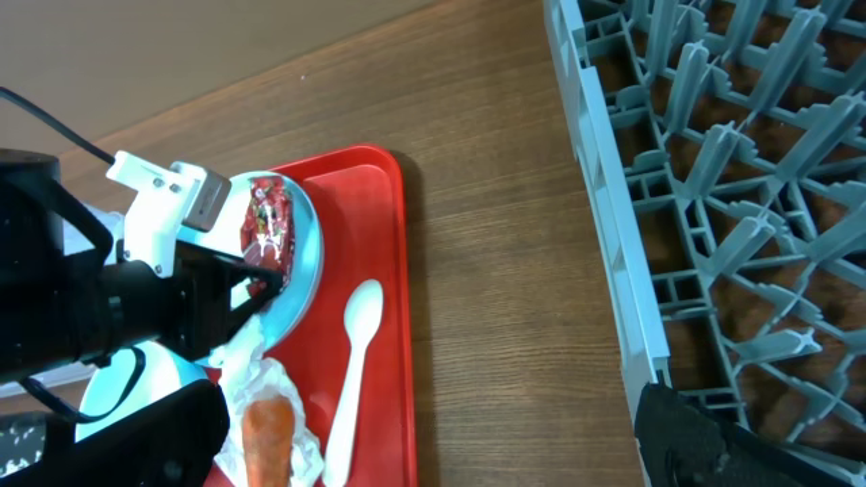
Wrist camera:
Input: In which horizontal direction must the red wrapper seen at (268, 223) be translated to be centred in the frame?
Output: right
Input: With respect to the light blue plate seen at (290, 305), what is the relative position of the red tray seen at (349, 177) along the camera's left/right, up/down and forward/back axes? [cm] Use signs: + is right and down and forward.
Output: (4.3, -11.2, 3.7)
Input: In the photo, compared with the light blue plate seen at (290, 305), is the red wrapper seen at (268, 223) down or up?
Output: up
